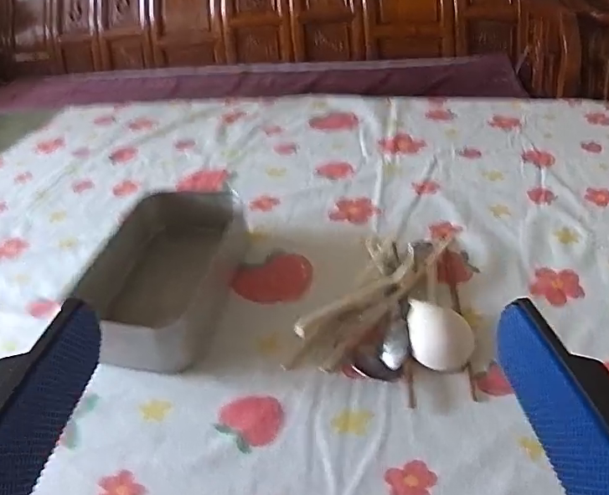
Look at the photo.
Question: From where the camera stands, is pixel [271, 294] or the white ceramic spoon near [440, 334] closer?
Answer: the white ceramic spoon near [440, 334]

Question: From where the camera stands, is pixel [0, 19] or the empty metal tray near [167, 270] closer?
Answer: the empty metal tray near [167, 270]

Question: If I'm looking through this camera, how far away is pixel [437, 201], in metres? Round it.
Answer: approx. 0.58 metres

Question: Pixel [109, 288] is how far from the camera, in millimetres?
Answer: approx. 483 millimetres

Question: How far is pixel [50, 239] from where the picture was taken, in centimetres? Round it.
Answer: approx. 59 centimetres

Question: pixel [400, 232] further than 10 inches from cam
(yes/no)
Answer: yes

